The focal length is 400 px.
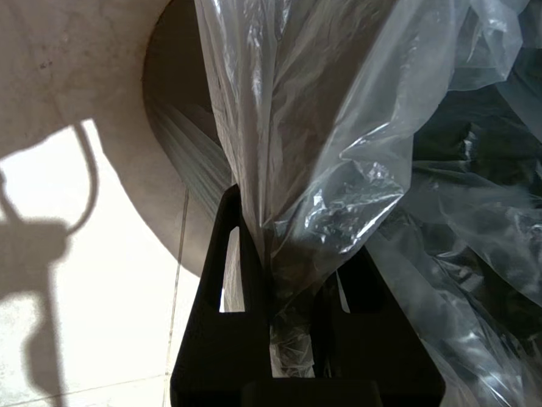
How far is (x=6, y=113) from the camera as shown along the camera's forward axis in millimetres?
292

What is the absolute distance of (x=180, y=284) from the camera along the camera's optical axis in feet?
1.398

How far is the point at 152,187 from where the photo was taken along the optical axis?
1.221 ft

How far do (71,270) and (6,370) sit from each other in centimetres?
12.1

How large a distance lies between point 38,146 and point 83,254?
0.108m

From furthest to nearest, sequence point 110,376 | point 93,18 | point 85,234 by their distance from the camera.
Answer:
point 110,376 → point 85,234 → point 93,18

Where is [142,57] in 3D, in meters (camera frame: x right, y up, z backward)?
(-0.109, 0.124, -0.327)

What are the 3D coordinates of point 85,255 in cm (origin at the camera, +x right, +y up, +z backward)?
(-17.7, -4.9, -36.2)

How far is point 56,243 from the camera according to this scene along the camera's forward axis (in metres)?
0.345

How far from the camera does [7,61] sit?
281 mm

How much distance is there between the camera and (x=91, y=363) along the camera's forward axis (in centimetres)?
40.6

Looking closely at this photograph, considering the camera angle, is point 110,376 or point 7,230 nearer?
point 7,230

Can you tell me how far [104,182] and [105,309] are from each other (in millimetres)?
136

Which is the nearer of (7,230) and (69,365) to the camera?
(7,230)

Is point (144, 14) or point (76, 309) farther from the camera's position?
point (76, 309)

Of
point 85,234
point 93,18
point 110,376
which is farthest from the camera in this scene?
point 110,376

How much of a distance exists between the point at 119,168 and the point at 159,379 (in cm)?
26.5

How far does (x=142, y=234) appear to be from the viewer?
0.384 meters

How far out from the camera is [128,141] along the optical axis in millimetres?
346

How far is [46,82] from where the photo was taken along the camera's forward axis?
0.980 feet

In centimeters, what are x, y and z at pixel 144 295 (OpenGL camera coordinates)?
(-13.5, -9.6, -40.8)

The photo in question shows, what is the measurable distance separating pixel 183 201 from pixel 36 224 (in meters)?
0.134

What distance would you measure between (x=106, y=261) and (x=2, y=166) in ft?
0.412
